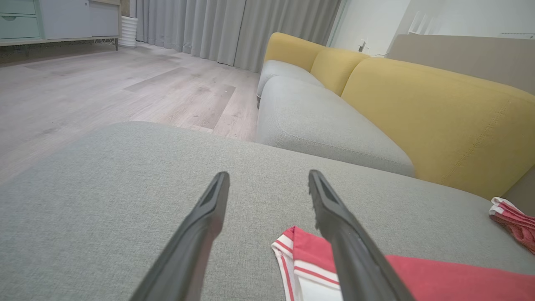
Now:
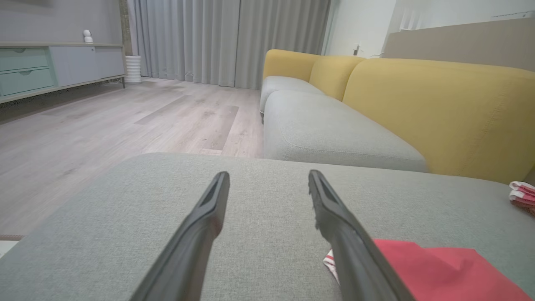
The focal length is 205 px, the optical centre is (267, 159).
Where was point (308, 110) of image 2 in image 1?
[306, 100]
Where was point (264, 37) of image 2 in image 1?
[271, 19]
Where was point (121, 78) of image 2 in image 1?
[114, 40]
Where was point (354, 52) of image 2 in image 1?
[359, 49]
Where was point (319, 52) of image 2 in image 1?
[324, 43]
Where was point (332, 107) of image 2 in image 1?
[330, 100]
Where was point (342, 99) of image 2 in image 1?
[340, 94]
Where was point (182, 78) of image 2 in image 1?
[179, 49]
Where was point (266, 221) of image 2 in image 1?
[252, 206]
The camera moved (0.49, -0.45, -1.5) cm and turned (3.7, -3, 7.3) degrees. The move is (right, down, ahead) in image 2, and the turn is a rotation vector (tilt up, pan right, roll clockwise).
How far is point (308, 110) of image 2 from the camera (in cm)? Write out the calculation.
Same point in image 1: (306, 100)
Lens distortion: small
Corrected for the turn = (306, 100) rotated by (-3.7, 3, -7.3) degrees = (309, 108)
Shift in y = 108 - 110 = -2 px, too small to triangulate
Depth by eye ≈ 103.8 cm
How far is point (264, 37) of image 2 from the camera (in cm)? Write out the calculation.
Same point in image 1: (271, 19)
Lens distortion: small
Corrected for the turn = (271, 19) rotated by (-3.7, 3, -7.3) degrees = (265, 37)
Shift in x = 265 - 264 = 1 px, too small to triangulate
Depth by eye ≈ 339.2 cm
